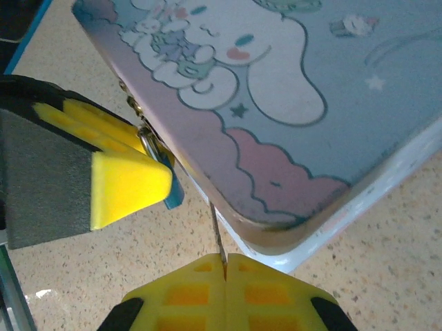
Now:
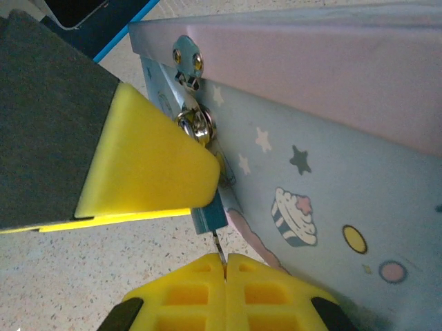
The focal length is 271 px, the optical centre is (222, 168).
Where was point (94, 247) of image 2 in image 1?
hidden
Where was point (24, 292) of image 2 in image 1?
[34, 249]
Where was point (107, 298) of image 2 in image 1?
[105, 243]
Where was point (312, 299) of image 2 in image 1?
on the gripper
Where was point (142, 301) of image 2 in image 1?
on the gripper
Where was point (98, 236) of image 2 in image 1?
hidden
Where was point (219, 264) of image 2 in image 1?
on the gripper
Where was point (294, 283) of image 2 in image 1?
on the gripper
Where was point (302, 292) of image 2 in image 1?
on the gripper
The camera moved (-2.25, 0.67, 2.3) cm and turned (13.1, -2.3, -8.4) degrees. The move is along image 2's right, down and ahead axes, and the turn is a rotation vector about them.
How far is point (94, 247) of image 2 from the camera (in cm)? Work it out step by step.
Same point in image 1: hidden, so can't triangulate
Depth by eye: about 26.0 cm
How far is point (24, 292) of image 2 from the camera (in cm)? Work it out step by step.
Same point in image 1: (34, 249)
Lens distortion: small
Corrected for the turn = (34, 249) rotated by (-13.1, 2.3, 8.4) degrees = (19, 288)
Disparity in x = 19 - 24 = -5 px, too small to triangulate
Depth by eye: about 27.6 cm
